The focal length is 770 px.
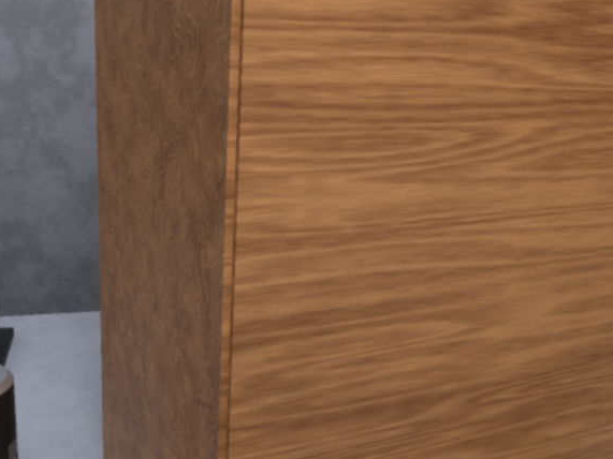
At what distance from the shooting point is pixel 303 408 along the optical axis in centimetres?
37.0

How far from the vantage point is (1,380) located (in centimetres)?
47.7

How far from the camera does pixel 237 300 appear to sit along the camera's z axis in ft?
1.105

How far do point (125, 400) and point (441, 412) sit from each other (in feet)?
0.762

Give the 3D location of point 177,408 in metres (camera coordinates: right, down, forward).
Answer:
(-0.070, 0.097, 0.415)

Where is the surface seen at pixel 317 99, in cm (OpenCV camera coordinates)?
(0.5, -5.6, 32.6)

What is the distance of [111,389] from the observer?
1.876ft

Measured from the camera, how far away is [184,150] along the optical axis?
36.9cm

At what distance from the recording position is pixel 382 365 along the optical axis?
0.386 meters

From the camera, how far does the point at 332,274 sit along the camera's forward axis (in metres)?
0.356

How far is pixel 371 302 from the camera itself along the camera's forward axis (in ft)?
1.217

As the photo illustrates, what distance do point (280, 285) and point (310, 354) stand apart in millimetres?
41

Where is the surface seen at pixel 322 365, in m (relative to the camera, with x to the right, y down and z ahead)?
(0.008, 0.065, 0.368)

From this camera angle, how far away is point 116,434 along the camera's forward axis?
56.7 centimetres

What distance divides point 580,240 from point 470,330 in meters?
0.081

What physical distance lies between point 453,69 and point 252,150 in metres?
0.104
